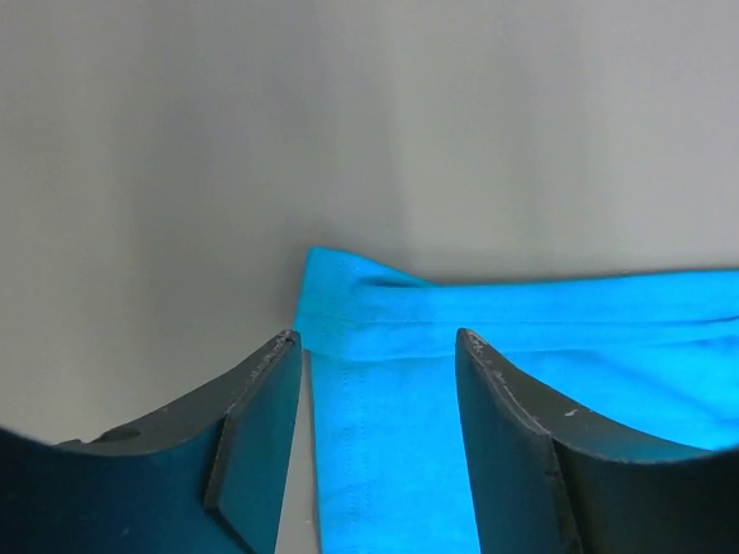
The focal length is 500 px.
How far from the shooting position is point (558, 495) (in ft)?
0.203

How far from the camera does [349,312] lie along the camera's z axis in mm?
203

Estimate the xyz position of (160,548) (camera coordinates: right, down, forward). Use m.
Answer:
(-0.026, 0.034, 0.061)

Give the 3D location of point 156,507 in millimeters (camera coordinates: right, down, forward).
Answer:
(-24, 26, 56)

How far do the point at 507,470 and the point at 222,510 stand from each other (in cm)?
4.8

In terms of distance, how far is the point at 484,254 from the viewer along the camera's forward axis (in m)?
0.215

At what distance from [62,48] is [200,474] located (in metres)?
0.191

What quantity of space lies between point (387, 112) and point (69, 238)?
136mm

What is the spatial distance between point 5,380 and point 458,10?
23.6cm

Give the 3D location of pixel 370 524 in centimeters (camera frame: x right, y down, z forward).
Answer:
(0.1, 10.6, 21.0)

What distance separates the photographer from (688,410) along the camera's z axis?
0.231 meters

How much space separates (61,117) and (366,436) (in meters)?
0.176

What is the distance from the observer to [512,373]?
0.106 metres

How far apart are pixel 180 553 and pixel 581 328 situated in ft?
0.644

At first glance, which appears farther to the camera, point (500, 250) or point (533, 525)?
point (500, 250)

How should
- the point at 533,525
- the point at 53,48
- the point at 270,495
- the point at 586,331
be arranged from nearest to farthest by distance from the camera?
the point at 533,525 → the point at 270,495 → the point at 53,48 → the point at 586,331

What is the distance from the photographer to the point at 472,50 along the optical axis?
211 mm

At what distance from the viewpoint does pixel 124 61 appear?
0.192 m

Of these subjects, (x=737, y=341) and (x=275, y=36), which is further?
(x=737, y=341)

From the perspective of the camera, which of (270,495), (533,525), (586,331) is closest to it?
(533,525)

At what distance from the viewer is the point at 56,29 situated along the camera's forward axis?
188 mm

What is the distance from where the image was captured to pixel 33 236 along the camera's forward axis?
189 millimetres
